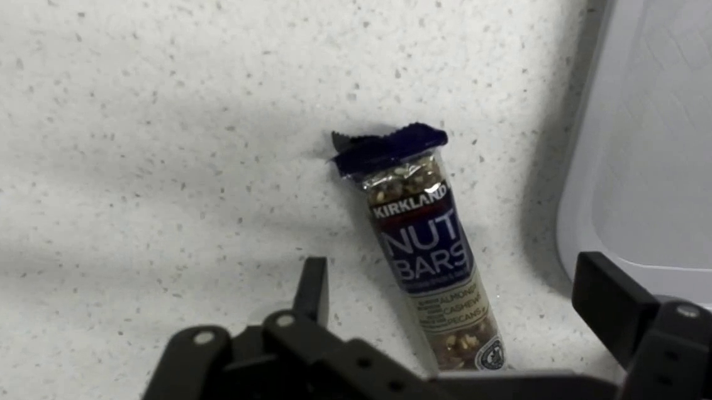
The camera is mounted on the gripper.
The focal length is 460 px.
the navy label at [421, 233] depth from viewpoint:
18 centimeters.
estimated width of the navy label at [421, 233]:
3 centimeters.
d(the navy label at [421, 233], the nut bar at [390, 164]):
3 centimeters.
